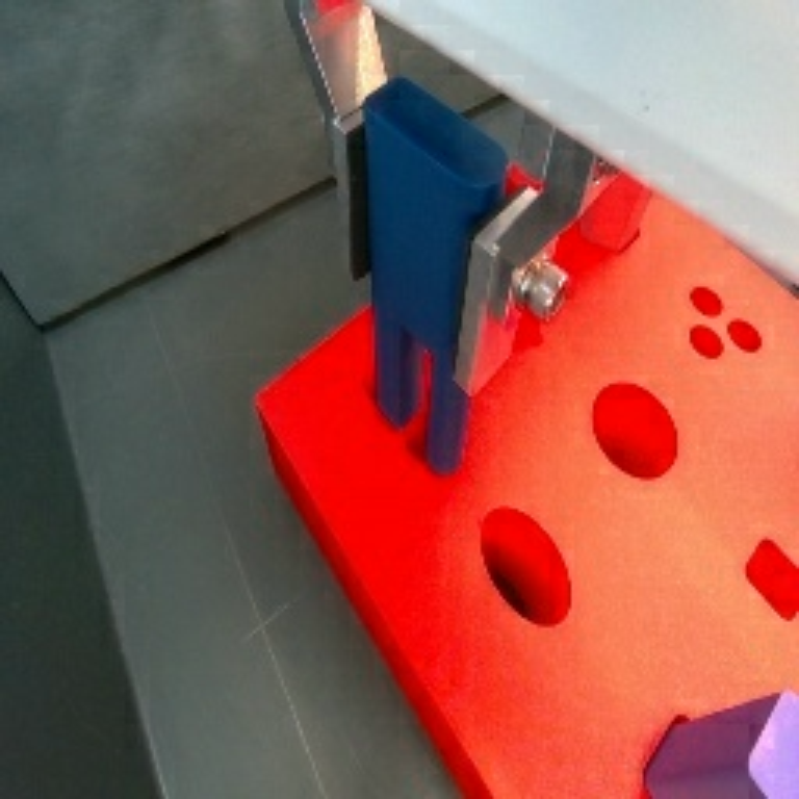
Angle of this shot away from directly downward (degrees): 34
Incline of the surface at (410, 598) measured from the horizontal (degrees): 1
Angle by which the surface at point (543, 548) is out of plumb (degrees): 8
